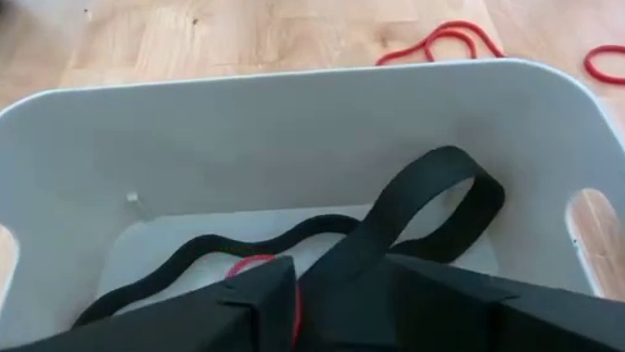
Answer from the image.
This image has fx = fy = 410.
### How far away from the viewer does the bin at [269, 118] sit?
A. 7cm B. 15cm
B.

### am i right that pixel [511, 99] is further from camera than pixel [623, 72]
A. Yes B. No
B.

### Guess how far pixel [347, 318] is from the lens.
A. 24cm B. 37cm C. 16cm
C.

### Out of pixel [3, 104] and pixel [15, 177], which is closer in?
A. pixel [3, 104] B. pixel [15, 177]
B.

### What's the camera depth reading for pixel [379, 210]?
A. 16cm B. 26cm C. 42cm
A.

### Depth to pixel [416, 189], please.
A. 33cm B. 7cm C. 72cm D. 15cm
D.

### Can you estimate how far the bin at [269, 118] is from pixel [347, 318]?
A. 12cm B. 8cm C. 18cm D. 27cm
B.

### Give the 3D distance separating pixel [15, 177] and pixel [511, 99].
A. 73cm B. 35cm C. 150cm D. 17cm
D.

